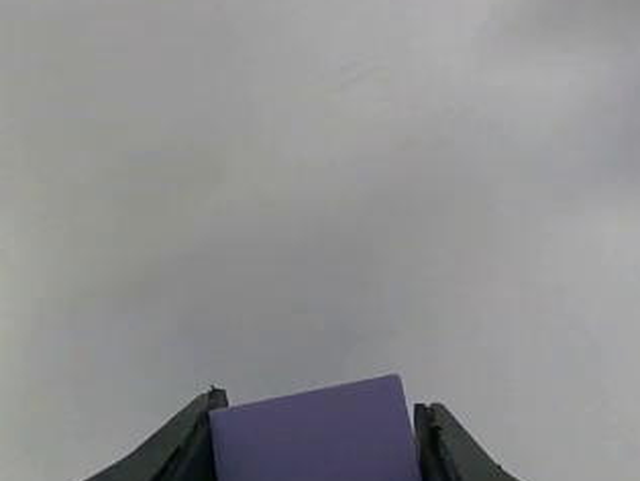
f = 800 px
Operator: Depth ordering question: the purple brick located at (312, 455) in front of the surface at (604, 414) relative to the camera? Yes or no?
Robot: yes
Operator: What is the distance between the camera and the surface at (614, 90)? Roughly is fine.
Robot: around 40 cm
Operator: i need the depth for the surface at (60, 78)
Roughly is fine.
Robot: around 32 cm
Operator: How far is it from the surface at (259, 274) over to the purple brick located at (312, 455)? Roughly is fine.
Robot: around 22 cm
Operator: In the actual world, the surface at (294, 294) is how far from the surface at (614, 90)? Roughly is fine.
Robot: around 20 cm
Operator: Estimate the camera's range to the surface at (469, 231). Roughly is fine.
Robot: around 37 cm
